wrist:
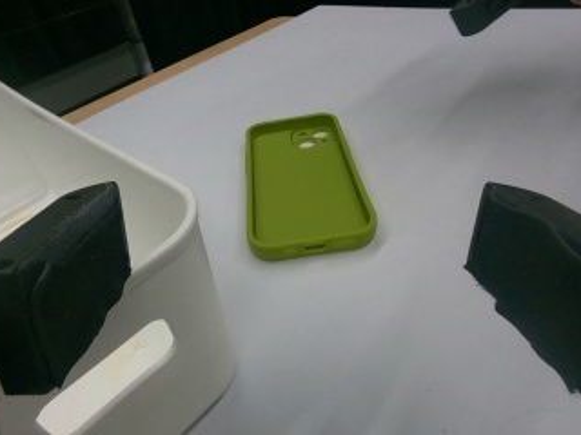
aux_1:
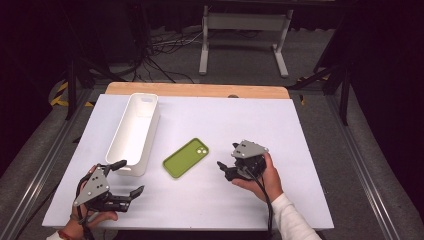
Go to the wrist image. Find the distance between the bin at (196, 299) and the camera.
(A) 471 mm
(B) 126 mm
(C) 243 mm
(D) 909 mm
B
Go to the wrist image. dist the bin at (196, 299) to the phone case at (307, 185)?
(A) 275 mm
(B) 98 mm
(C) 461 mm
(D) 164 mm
D
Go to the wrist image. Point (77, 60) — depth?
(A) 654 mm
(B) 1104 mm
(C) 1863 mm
C
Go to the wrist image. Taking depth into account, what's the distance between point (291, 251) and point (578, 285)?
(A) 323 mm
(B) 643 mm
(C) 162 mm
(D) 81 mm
C
